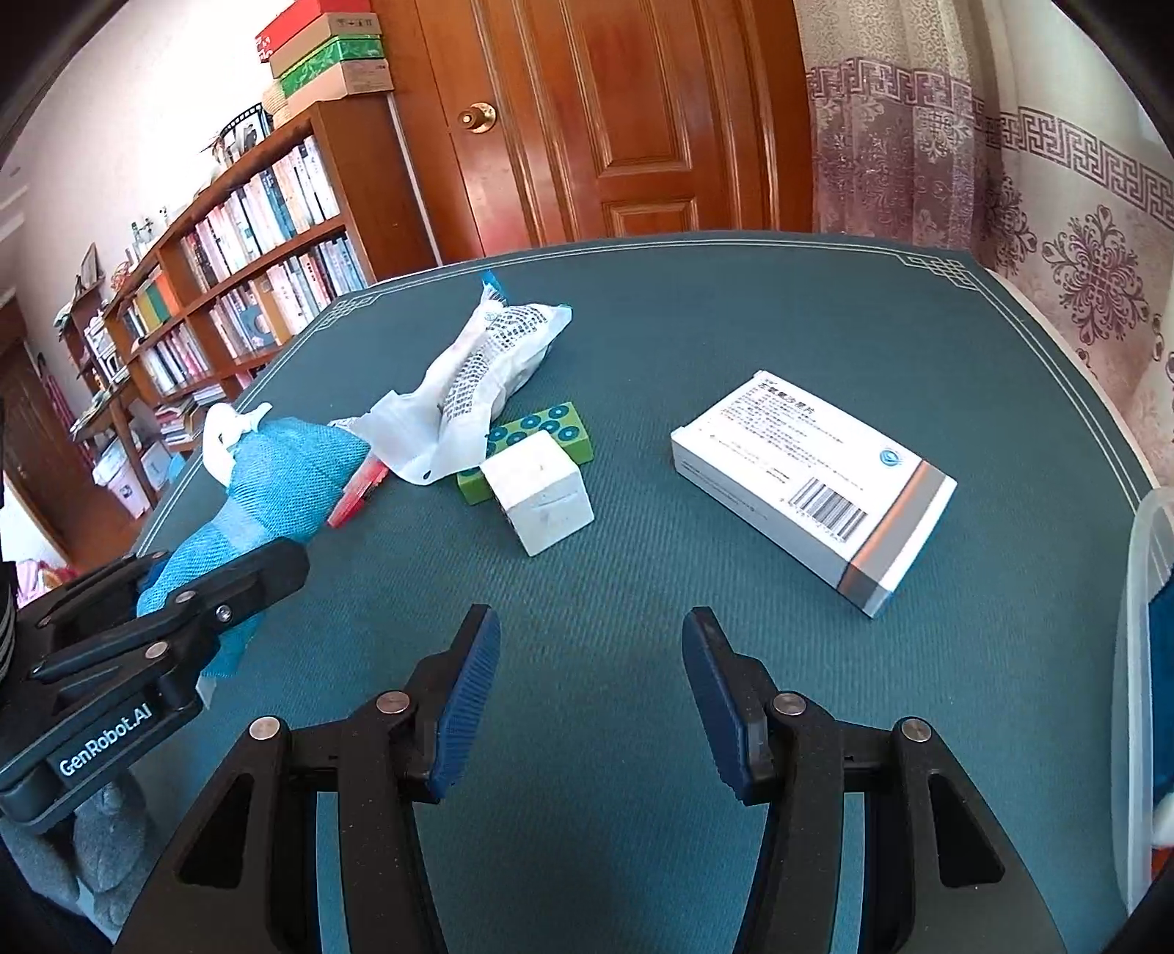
closer to viewer the white cube vs the white printed plastic packet: the white cube
